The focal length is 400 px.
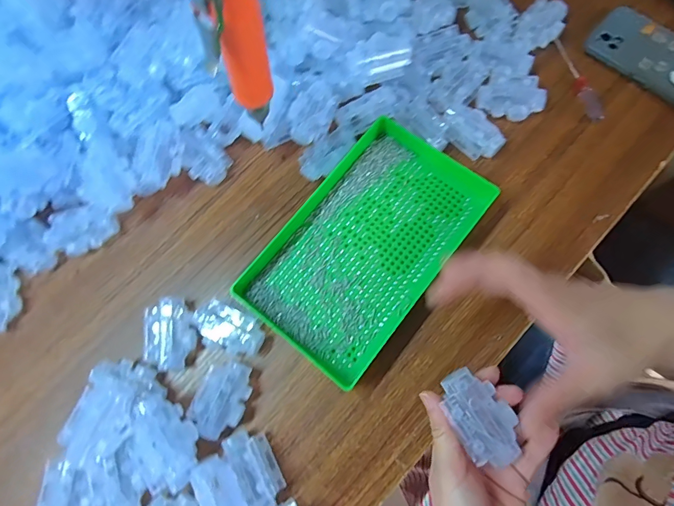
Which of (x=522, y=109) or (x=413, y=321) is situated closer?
(x=413, y=321)

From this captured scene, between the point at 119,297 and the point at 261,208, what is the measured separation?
0.175m

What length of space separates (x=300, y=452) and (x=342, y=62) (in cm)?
40.2

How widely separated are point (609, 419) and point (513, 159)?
0.940 feet

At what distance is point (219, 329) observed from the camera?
389mm

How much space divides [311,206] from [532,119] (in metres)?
0.269

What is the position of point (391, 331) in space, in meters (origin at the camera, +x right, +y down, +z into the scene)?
(0.053, 0.076, 0.392)

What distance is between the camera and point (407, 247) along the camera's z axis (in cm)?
41.6

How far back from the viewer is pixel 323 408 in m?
0.387

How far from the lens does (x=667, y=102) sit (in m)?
0.442

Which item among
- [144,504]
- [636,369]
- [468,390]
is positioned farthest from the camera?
[144,504]

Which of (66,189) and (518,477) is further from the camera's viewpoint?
(66,189)

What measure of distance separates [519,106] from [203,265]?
1.259 ft

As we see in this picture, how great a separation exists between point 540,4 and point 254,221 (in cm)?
41.5

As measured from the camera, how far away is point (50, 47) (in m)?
0.406

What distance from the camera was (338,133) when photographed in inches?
17.48

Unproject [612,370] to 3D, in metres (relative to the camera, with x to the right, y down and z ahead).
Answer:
(0.167, 0.071, 0.244)

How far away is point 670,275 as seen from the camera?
38.74 inches

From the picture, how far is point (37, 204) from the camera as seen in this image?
0.423m

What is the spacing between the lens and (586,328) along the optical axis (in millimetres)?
250

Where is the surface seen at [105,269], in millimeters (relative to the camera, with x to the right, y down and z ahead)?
(-249, 17, 434)

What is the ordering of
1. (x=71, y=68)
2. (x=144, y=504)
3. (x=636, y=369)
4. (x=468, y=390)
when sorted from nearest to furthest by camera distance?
1. (x=636, y=369)
2. (x=468, y=390)
3. (x=144, y=504)
4. (x=71, y=68)

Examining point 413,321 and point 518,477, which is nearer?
point 518,477
